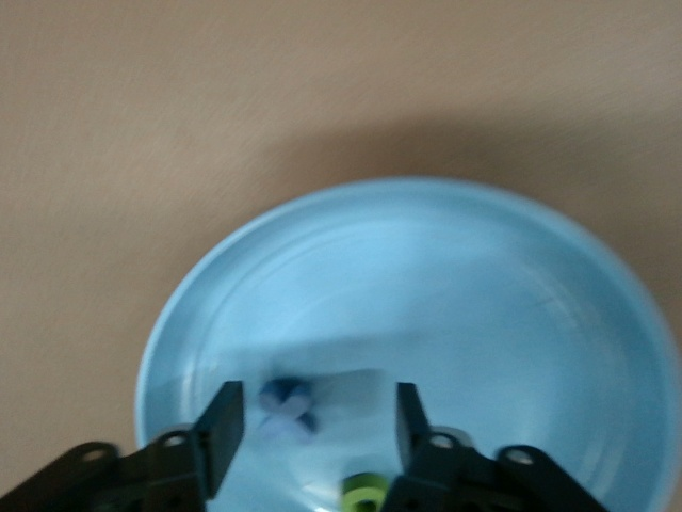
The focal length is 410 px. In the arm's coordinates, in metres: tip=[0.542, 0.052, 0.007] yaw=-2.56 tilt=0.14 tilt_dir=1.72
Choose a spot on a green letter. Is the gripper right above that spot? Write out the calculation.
Green letter: pixel (364, 492)
Spot straight below the gripper: (321, 400)
Error right in the picture: about 0.018 m
Error up in the picture: about -0.040 m
Picture right, in the arm's axes = (cos(yaw), sin(yaw)) = (cos(-2.56), sin(-2.56)) = (-0.836, -0.549)
Picture up, in the arm's axes = (-sin(yaw), cos(yaw)) = (0.549, -0.836)
Move = error right * picture right + error up * picture up = 0.018 * (-0.836, -0.549) + (-0.040) * (0.549, -0.836) = (-0.037, 0.024) m
Target = tip + move = (0.542, 0.052) + (-0.037, 0.024) = (0.505, 0.076) m
Distance to move = sqrt((-0.037)^2 + 0.024^2) = 0.044 m
Lined up (within 0.02 m)? 0.044 >= 0.02, so no
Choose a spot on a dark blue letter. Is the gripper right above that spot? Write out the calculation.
Dark blue letter: pixel (285, 411)
Spot straight below the gripper: (321, 400)
Error right in the picture: about -0.014 m
Error up in the picture: about 0.000 m
Picture right, in the arm's axes = (cos(yaw), sin(yaw)) = (cos(-2.56), sin(-2.56)) = (-0.836, -0.549)
Picture up, in the arm's axes = (-sin(yaw), cos(yaw)) = (0.549, -0.836)
Move = error right * picture right + error up * picture up = -0.014 * (-0.836, -0.549) + 0.000 * (0.549, -0.836) = (0.012, 0.008) m
Target = tip + move = (0.542, 0.052) + (0.012, 0.008) = (0.554, 0.060) m
Distance to move = sqrt(0.012^2 + 0.008^2) = 0.014 m
Lined up (within 0.02 m)? 0.014 < 0.02, so yes
